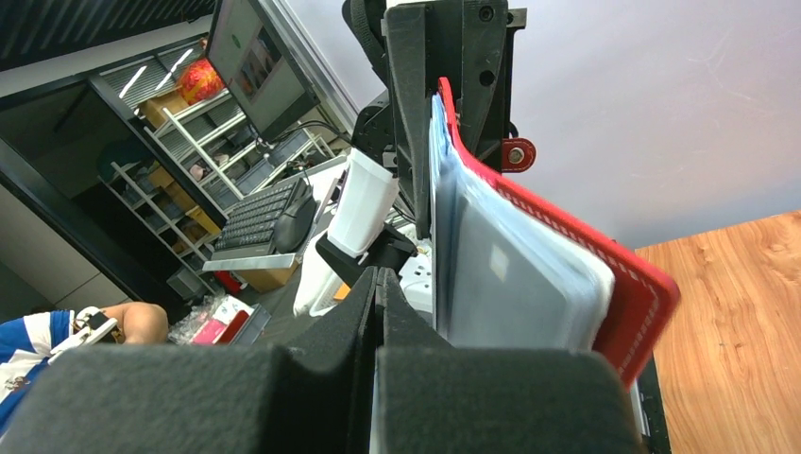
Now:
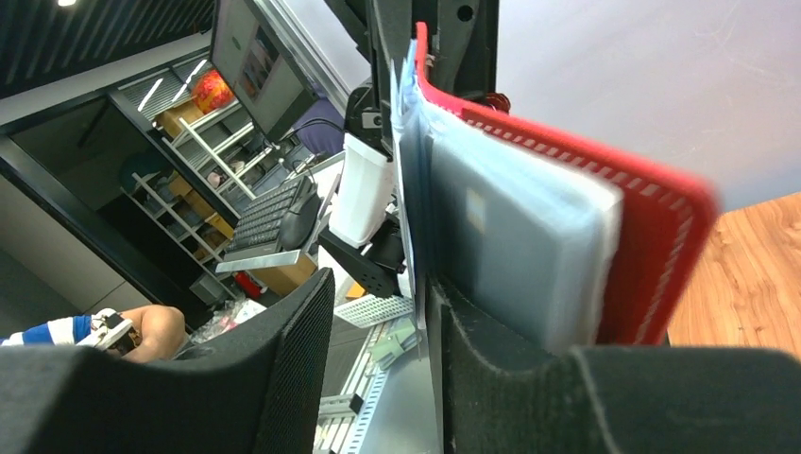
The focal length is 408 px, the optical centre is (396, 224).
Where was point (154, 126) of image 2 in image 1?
[136, 114]
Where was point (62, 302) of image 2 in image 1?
[31, 291]
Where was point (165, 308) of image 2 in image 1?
[148, 306]
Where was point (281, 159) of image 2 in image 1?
[266, 154]
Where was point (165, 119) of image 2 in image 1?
[148, 108]
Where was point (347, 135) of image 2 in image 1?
[353, 149]
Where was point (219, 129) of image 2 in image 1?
[204, 120]
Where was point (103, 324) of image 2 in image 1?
[86, 324]
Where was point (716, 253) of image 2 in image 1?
[699, 270]
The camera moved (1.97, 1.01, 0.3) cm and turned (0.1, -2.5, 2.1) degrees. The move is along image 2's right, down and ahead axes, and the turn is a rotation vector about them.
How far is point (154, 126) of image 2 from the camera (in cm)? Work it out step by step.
Match in image 1: (136, 114)
Lens distortion: small
With the camera's turn undone = (136, 114) rotated by (-0.1, 2.5, -2.1) degrees = (157, 127)
Shift in x = 157 − 154 = 3 px, too small to triangulate
Estimated depth ≈ 404.9 cm
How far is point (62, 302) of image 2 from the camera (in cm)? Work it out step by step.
Match in image 1: (31, 291)
Lens distortion: small
With the camera's turn undone = (31, 291) rotated by (-0.1, 2.5, -2.1) degrees = (64, 302)
Shift in x = 64 − 62 = 2 px, too small to triangulate
Estimated depth ≈ 370.1 cm
